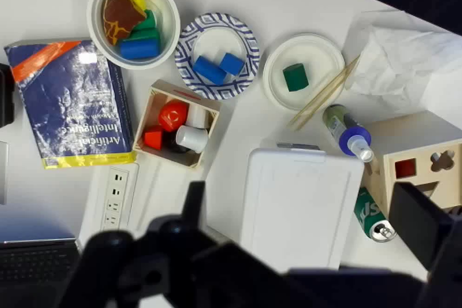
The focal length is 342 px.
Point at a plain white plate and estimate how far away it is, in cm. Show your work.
Position in the image: (319, 47)
Edges: (269, 98), (329, 39)
Size in the image = sqrt((329 - 269)^2 + (98 - 39)^2) = 84 px
True size ≈ 15.1 cm
Distance from the camera = focal length * true size / size in the image = 342 * 15.1 / 84 = 61.5 cm
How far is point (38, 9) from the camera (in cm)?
61.4
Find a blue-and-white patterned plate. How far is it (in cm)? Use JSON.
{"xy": [251, 44], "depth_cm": 61.4}
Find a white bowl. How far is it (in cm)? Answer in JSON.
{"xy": [93, 15], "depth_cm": 57.1}
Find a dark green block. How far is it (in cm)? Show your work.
Position in the image: (296, 77)
Edges: (291, 65), (300, 89)
Size in the image = sqrt((300 - 291)^2 + (89 - 65)^2) = 26 px
True size ≈ 4.8 cm
Distance from the camera = focal length * true size / size in the image = 342 * 4.8 / 26 = 63.1 cm
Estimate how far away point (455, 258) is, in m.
0.093
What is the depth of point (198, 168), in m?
0.747
